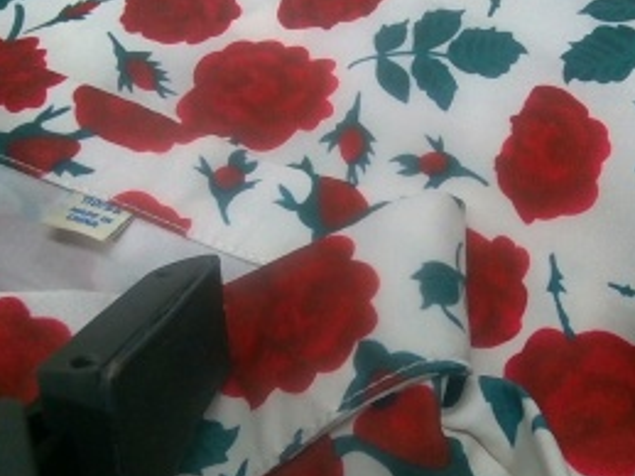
In this image, the depth of the spot at pixel (373, 192) is roughly 0.127 metres.
Looking through the camera, the spot at pixel (52, 72) is about 0.158 metres away.
Straight-line distance, the small label @ (89, 219) to the spot at pixel (52, 72): 0.060 metres.
In camera coordinates, the small label @ (89, 219) has a depth of 0.122 metres.
Comparing the spot at pixel (258, 266) and the spot at pixel (182, 57), the smaller distance from the camera belongs to the spot at pixel (258, 266).
Between the spot at pixel (565, 202) and the spot at pixel (498, 339), the object deeper in the scene is the spot at pixel (565, 202).
From the viewpoint of this photo, the spot at pixel (516, 236) is 0.118 metres away.
